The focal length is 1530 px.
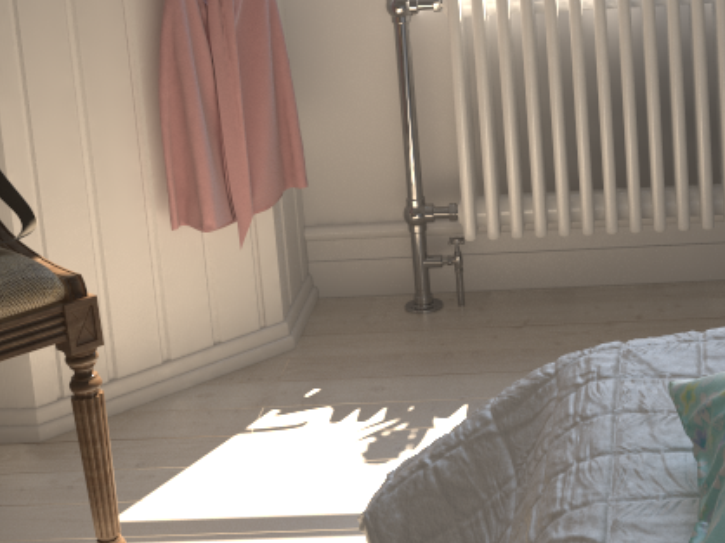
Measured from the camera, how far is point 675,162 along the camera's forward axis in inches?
118

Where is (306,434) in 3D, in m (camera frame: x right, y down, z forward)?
(-0.09, 0.27, 2.71)

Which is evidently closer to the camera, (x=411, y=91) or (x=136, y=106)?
(x=136, y=106)

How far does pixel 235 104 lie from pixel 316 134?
0.44 metres

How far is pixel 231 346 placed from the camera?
3001 millimetres

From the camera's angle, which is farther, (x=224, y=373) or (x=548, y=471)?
(x=224, y=373)

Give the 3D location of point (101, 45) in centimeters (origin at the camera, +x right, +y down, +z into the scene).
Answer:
(-46, -39, 271)

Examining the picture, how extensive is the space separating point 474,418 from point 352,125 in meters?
1.61

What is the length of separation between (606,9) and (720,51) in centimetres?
24

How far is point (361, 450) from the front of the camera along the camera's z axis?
2.63 m

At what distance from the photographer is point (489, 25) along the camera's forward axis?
10.2 ft

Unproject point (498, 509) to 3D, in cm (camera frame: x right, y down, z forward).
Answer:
(14, 23, 158)

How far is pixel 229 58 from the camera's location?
2.79 m

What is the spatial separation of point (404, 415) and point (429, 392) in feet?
0.32

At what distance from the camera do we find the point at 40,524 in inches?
98.5

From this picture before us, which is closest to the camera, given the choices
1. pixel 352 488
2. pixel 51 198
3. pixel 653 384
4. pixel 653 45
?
pixel 653 384

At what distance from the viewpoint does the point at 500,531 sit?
1543 mm

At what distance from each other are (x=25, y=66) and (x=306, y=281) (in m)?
0.87

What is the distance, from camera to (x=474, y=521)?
5.26 ft

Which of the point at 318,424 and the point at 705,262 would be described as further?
the point at 705,262

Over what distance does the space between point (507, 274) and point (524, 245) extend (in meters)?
0.07

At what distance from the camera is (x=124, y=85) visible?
275cm

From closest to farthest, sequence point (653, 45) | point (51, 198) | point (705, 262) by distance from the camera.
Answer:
point (51, 198) < point (653, 45) < point (705, 262)
